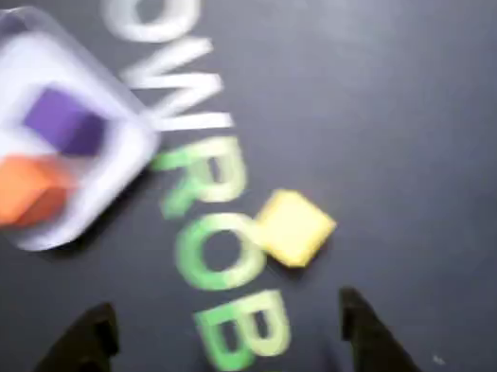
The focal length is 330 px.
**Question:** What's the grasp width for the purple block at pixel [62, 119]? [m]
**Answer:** 0.025 metres

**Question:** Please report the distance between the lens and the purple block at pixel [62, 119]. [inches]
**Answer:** 6.3 inches

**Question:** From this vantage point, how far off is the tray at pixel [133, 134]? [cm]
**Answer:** 18.0 centimetres

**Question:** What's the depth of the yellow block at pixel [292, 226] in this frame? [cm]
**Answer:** 15.4 centimetres

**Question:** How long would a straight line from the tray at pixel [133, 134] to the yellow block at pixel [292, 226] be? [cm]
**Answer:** 10.2 centimetres

